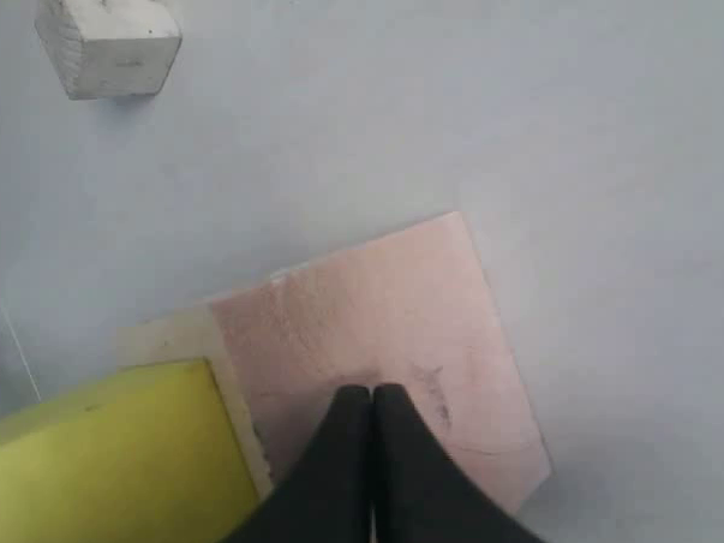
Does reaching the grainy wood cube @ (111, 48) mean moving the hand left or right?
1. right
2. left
2
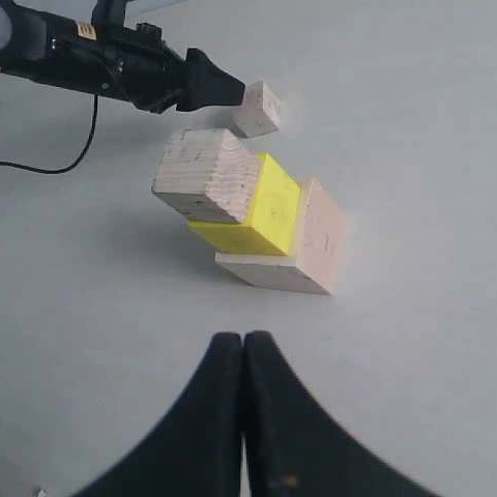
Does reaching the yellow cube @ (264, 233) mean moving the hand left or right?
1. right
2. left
1
